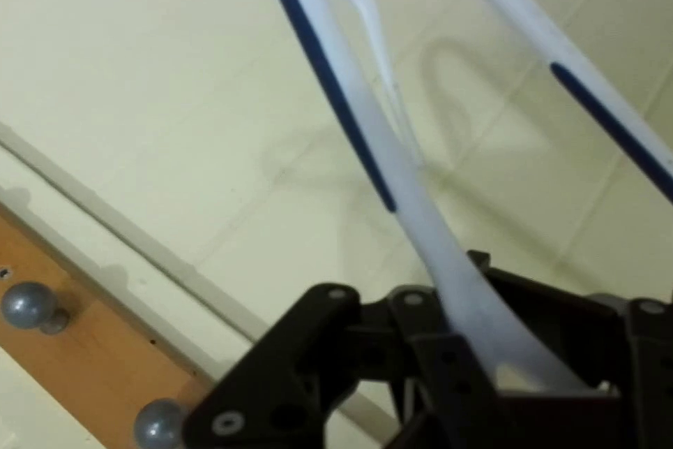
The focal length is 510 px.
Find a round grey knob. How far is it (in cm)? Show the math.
Pixel: (31, 311)
Edges: (1, 299), (68, 313)
Apparent size = sqrt((68 - 1)**2 + (313 - 299)**2) = 68 px
Physical size ~ 2.9 cm
Depth = focal length * physical size / apparent size = 510 * 2.9 / 68 = 21.8 cm
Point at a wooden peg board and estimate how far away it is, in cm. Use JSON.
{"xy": [105, 367], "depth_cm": 22.3}
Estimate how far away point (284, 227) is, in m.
0.31
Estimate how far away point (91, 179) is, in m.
0.32
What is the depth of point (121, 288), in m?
0.26
